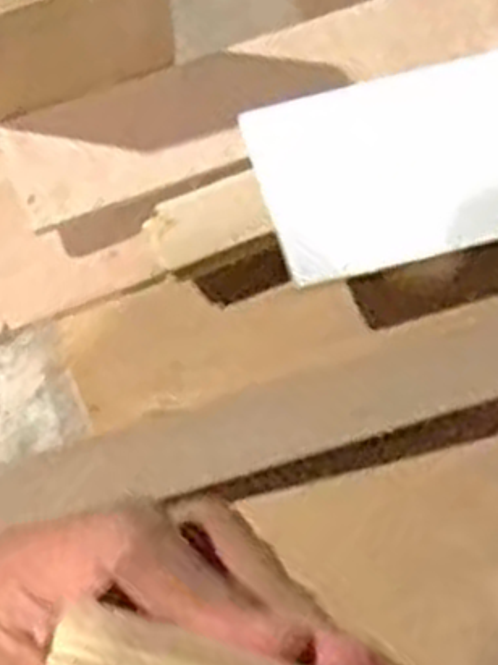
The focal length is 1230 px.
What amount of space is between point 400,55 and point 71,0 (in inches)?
9.21

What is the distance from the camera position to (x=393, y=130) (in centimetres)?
76.6

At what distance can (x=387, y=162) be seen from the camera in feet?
2.490

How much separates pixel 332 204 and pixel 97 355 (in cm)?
17.3

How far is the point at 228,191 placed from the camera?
2.494 feet

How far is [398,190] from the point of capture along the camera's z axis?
754 millimetres

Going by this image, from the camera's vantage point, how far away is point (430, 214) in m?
0.745

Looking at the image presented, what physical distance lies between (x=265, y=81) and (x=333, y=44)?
0.053 m

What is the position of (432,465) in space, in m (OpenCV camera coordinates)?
(0.106, 0.075, 0.728)

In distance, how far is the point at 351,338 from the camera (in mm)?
775

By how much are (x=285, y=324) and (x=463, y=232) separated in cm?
12.4

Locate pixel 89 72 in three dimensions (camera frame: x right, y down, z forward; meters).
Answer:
(-0.100, -0.163, 0.758)

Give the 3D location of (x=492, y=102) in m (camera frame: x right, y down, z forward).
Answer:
(0.154, -0.144, 0.764)

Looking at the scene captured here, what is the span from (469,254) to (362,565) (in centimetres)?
19.4

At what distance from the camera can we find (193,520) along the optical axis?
0.300 metres

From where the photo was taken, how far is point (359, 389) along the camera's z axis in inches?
30.62

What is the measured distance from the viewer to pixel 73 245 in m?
0.765
